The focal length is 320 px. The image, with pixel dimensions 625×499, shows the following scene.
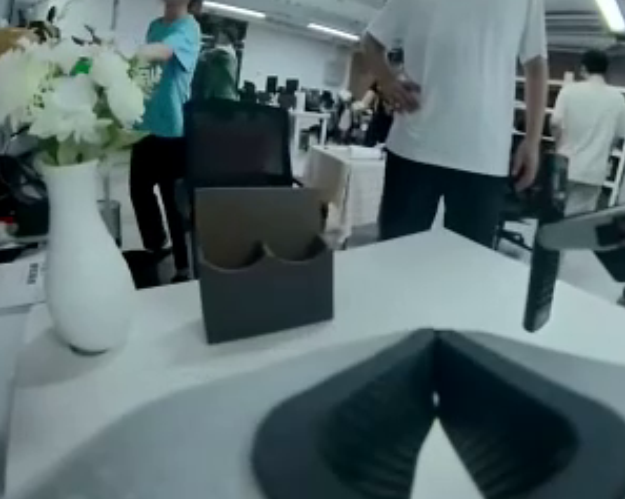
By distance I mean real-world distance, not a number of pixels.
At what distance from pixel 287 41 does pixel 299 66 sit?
1.569 feet

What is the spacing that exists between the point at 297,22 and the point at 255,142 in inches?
175.12

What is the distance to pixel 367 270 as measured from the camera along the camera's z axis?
0.564 m

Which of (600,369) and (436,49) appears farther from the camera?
(436,49)

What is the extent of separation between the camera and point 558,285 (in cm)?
49.4

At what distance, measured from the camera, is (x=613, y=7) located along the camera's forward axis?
1.485 m

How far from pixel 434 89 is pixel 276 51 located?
4873 mm

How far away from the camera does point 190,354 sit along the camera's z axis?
1.241 ft

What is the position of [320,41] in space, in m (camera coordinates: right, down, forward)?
(-0.050, -3.389, 4.627)

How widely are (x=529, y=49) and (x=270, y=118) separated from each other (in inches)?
46.13

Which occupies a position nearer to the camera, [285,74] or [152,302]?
[152,302]

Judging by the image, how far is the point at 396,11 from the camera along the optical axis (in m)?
0.823

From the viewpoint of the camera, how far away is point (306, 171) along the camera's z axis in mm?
2457

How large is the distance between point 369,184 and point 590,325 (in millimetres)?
1756

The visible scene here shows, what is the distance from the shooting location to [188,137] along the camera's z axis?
53.17 inches

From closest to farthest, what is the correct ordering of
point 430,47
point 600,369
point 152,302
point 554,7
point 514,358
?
point 600,369, point 514,358, point 152,302, point 430,47, point 554,7

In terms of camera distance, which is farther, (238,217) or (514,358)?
(238,217)

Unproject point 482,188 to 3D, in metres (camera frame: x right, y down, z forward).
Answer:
(0.494, -0.169, 0.829)

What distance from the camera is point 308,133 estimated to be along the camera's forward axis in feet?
16.795

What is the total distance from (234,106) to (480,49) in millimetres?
1114

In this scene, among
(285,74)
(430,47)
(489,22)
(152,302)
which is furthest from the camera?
(285,74)

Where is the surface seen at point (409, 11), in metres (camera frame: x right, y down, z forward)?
(0.260, -0.741, 0.784)

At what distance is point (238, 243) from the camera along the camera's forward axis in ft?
1.360
